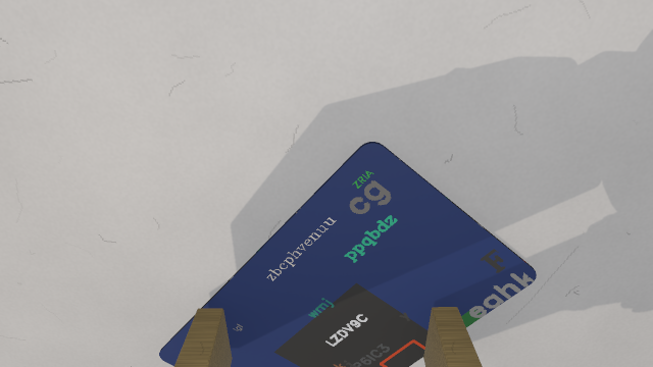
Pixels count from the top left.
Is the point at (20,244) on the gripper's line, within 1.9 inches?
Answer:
no
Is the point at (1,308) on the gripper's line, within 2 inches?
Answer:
no
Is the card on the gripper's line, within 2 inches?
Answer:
yes
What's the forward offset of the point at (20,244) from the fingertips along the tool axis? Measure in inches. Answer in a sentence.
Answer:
I'd say 0.2 inches.
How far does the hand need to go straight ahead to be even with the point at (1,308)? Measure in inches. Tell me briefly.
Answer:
Roughly 0.2 inches ahead of the tips.
